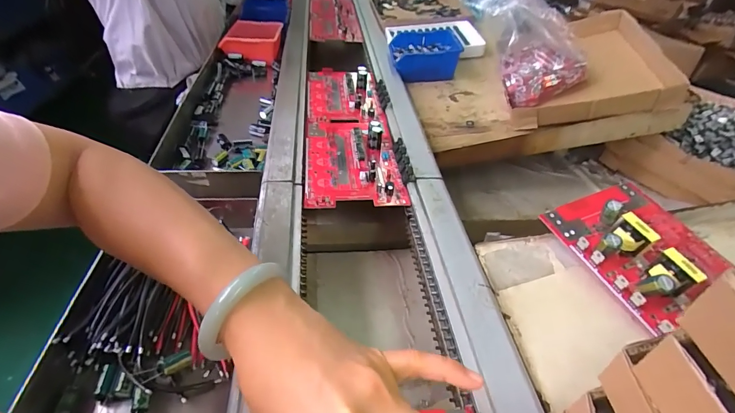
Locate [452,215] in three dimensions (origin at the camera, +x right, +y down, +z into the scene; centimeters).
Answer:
(9.7, 1.1, 43.4)

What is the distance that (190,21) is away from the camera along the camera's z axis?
2.876ft

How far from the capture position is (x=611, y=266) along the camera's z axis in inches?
14.60

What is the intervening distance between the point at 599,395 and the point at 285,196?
13.52 inches

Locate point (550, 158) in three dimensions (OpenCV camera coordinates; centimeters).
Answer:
(35.8, -9.4, 75.2)

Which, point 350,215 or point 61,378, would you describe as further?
point 350,215

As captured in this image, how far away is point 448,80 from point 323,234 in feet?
1.327

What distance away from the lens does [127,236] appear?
0.252 meters

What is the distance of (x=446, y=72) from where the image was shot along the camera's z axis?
0.749 meters

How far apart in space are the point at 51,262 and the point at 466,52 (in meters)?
1.140

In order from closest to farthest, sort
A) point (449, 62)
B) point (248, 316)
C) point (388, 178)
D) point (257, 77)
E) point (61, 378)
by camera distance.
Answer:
point (248, 316)
point (61, 378)
point (388, 178)
point (449, 62)
point (257, 77)

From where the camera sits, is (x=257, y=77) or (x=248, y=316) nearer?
(x=248, y=316)

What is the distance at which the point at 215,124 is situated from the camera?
0.662 meters

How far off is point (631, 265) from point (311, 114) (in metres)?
0.479

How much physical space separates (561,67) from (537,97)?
6.2cm

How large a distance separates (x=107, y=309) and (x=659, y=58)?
1.063 m

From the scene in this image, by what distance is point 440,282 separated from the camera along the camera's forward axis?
37.4 cm

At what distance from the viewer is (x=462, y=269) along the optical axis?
1.236 feet

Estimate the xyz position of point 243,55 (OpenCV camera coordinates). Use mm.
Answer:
(-288, -350, 861)

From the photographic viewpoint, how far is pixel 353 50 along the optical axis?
95.3cm

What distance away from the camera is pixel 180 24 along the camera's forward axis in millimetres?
869

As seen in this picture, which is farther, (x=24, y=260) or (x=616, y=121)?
(x=24, y=260)

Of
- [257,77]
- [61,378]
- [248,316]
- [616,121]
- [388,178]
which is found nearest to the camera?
[248,316]
